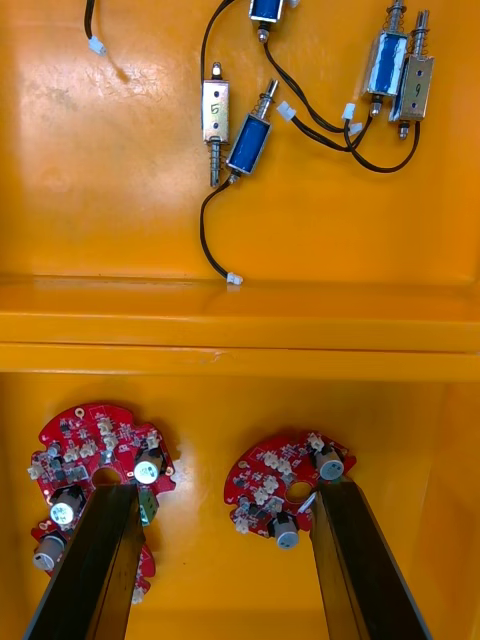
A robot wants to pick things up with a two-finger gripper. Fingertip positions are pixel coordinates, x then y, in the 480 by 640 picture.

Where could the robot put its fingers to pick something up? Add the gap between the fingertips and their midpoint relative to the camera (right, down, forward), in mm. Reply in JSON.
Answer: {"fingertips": [[335, 188], [355, 87]], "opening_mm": 53, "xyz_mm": [63, -94, 215]}

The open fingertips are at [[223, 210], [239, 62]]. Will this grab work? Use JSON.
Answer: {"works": true}

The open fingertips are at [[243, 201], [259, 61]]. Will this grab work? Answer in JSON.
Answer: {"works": true}

